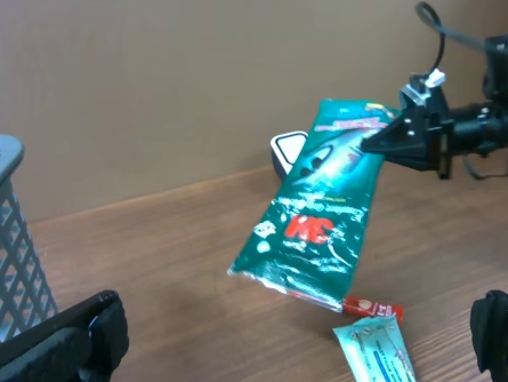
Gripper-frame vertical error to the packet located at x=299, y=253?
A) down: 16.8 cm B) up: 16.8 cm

A)

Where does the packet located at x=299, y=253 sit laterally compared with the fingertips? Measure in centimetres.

Left: 0.5 cm

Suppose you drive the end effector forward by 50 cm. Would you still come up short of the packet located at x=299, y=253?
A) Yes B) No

B)

